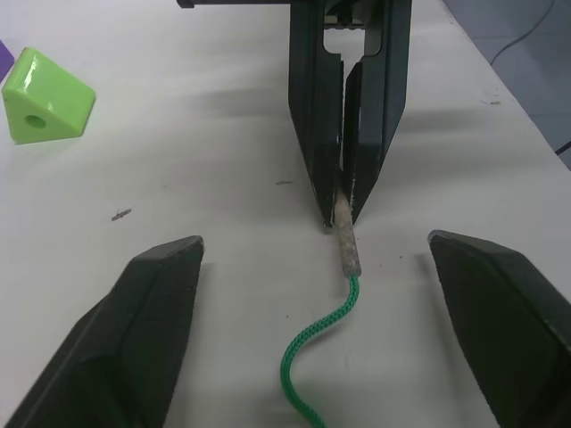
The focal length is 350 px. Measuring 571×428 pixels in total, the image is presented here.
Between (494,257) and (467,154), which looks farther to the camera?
(467,154)

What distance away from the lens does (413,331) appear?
3.88 inches

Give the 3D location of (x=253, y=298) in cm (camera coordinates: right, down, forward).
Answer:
(-1.0, 2.6, 10.8)

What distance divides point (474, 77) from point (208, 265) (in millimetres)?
146

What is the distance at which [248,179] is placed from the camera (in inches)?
5.31

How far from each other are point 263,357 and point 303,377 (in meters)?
0.012

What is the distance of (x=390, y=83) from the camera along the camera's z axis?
10.2cm

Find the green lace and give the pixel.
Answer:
(286, 370)

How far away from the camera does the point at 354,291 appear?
105 millimetres

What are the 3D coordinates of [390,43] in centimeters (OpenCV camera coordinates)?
(3.0, -4.9, 10.0)

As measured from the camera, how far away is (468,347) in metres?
0.080

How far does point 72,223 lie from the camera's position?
0.432ft

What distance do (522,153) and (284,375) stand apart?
120 millimetres

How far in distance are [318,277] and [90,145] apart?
0.393 feet

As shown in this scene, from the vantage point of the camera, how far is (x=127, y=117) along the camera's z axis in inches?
6.51

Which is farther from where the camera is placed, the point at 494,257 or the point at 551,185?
the point at 551,185

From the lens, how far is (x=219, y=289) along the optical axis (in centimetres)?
11.1
